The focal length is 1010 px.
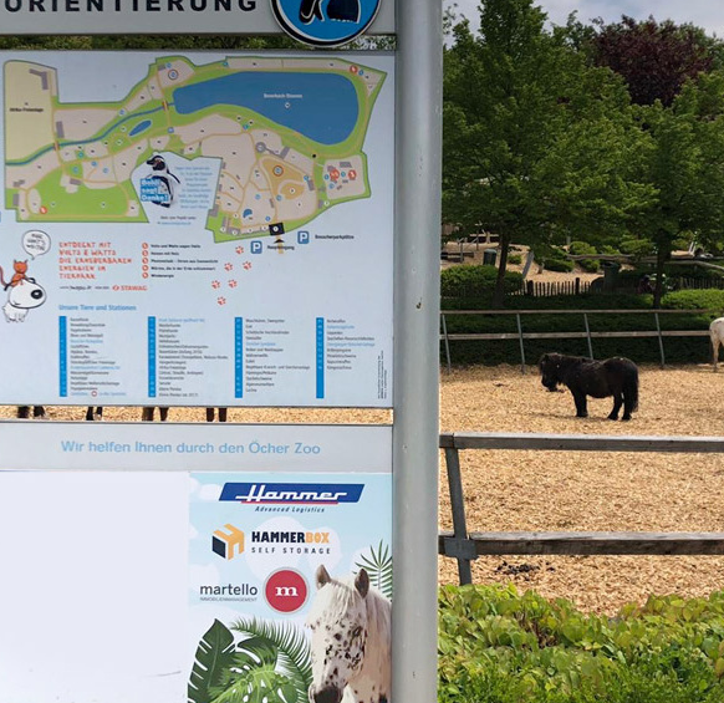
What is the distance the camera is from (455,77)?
2162cm

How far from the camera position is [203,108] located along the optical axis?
107 inches

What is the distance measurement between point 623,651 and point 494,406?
1160 centimetres

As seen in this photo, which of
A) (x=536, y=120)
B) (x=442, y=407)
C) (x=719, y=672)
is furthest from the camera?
(x=536, y=120)

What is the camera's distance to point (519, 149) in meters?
21.1

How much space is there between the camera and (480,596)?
457 cm

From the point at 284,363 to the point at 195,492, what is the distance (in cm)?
42

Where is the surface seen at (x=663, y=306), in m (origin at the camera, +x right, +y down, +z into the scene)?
(7.38, -1.10, 24.57)

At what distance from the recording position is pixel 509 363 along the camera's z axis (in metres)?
20.4

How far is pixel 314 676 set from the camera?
2812 millimetres

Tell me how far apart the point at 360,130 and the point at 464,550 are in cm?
263

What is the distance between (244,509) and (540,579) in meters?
4.57

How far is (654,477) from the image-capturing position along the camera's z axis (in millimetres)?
10595

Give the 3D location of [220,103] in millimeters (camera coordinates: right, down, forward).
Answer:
(-381, -667, 2701)

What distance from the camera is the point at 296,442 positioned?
2.72m

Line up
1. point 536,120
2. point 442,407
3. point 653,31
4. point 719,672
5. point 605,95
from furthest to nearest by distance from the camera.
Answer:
1. point 653,31
2. point 605,95
3. point 536,120
4. point 442,407
5. point 719,672

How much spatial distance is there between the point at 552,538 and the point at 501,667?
1.13 meters

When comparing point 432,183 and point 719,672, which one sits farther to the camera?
point 719,672

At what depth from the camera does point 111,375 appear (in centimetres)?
273

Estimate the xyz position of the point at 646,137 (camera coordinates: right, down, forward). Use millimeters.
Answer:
(7103, -5346, 25029)

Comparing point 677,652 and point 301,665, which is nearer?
point 301,665

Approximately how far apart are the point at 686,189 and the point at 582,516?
17.0 m

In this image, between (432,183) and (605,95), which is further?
(605,95)
